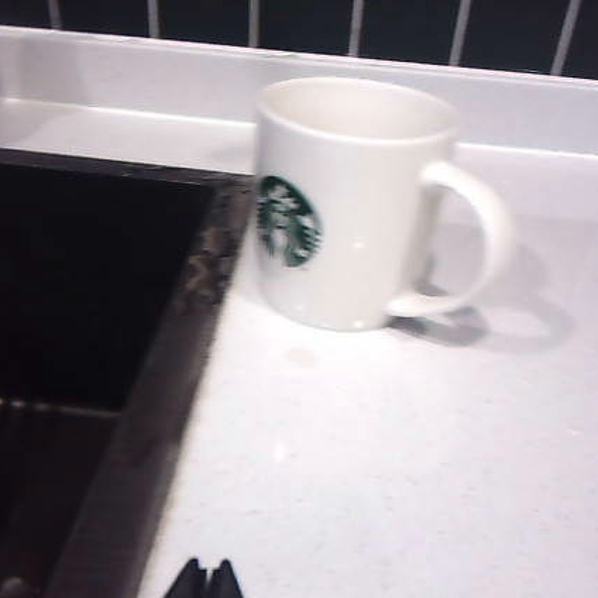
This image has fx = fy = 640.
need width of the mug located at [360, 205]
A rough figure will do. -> 0.10 m
